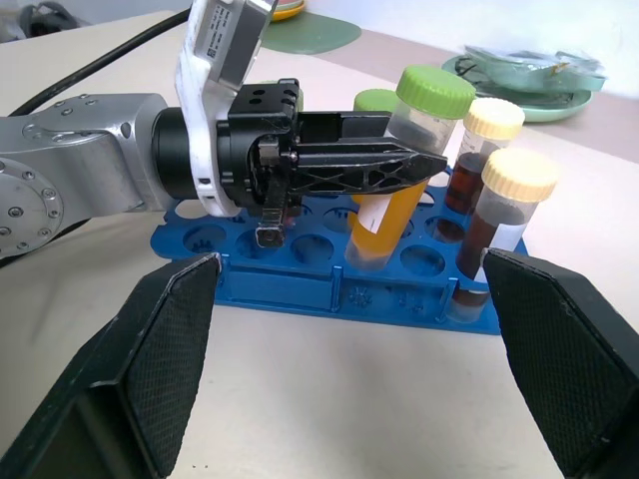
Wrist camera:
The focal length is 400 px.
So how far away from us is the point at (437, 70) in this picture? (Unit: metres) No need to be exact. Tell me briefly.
The depth of the point at (437, 70) is 0.18 metres.
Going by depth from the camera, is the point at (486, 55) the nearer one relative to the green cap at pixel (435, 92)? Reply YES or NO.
NO
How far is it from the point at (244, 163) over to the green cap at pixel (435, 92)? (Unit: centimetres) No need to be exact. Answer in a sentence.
As the crow flies, the point at (244, 163) to the green cap at pixel (435, 92) is 9 centimetres.
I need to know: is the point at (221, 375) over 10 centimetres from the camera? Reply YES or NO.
YES
